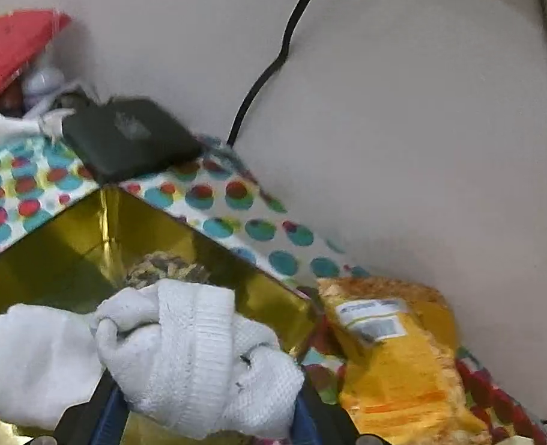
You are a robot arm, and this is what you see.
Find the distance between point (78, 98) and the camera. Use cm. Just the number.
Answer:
35.3
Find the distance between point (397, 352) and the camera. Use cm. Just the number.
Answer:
19.6
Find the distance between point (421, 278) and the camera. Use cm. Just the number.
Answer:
28.8
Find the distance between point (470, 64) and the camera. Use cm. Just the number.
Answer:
20.4
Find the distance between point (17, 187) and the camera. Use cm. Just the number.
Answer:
25.7
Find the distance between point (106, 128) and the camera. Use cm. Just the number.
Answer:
31.7
